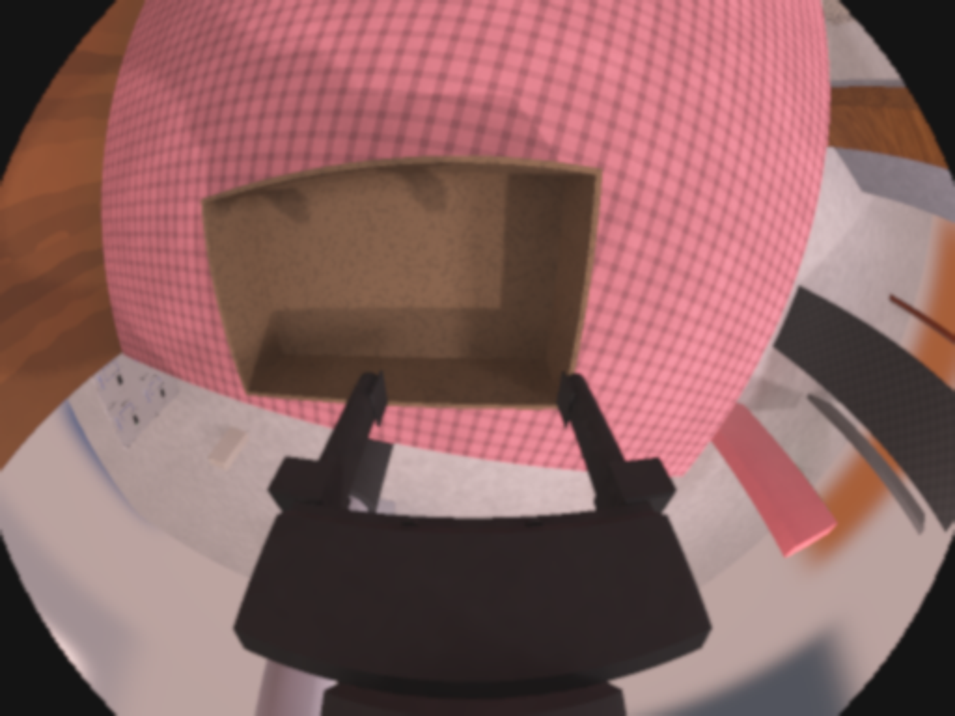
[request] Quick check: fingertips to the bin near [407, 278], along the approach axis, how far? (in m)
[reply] About 0.112 m.
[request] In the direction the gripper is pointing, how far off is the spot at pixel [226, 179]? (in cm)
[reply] 11.8 cm.
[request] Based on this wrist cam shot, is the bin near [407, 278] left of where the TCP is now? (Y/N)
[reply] Y
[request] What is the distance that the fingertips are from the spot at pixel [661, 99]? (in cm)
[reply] The gap is 27.5 cm.
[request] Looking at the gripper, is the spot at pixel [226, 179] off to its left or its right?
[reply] Left.
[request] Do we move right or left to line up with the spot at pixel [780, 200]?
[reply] Right for the spot at pixel [780, 200].
